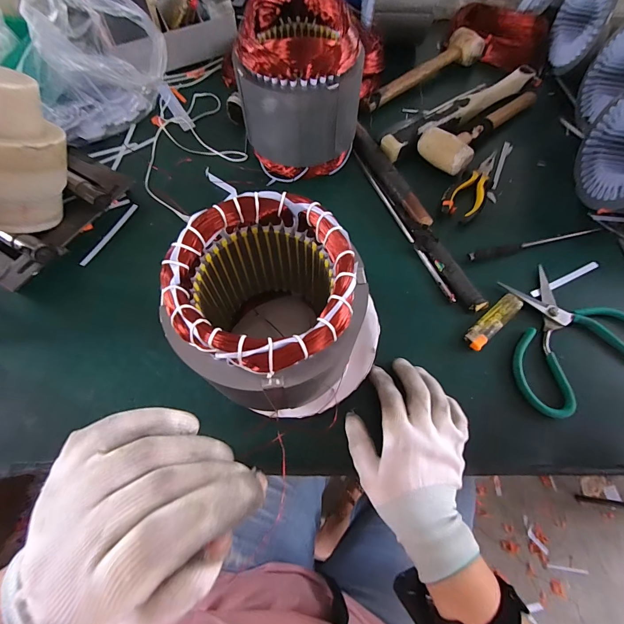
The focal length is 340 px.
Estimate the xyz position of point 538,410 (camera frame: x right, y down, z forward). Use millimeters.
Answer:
(238, 104, 358)

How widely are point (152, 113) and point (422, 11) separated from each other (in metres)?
0.475

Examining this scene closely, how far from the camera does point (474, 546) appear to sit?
0.973 ft

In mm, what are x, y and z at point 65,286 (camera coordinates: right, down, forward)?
(-313, -32, 432)

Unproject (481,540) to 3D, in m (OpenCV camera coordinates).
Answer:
(0.491, 0.663, 0.987)

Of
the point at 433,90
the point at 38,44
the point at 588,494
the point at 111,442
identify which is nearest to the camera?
the point at 111,442

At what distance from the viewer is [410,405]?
0.333 metres

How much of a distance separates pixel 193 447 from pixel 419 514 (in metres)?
0.227

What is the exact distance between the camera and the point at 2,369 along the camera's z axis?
1.265 feet

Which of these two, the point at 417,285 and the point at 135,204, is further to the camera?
the point at 135,204

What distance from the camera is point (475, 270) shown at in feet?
1.403

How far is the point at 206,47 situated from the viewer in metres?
0.599

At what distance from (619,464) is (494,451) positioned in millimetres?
126

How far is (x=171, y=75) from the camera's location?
59.5cm

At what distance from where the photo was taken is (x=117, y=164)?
510mm

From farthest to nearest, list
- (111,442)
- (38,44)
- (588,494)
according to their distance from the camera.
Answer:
(588,494), (38,44), (111,442)

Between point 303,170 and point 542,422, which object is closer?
point 542,422

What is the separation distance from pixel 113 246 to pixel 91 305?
3.32 inches

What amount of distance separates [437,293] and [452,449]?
0.593ft

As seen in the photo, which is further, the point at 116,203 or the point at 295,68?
the point at 116,203

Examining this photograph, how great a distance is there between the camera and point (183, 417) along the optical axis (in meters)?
0.187

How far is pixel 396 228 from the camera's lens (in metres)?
0.462

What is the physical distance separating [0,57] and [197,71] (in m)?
0.279
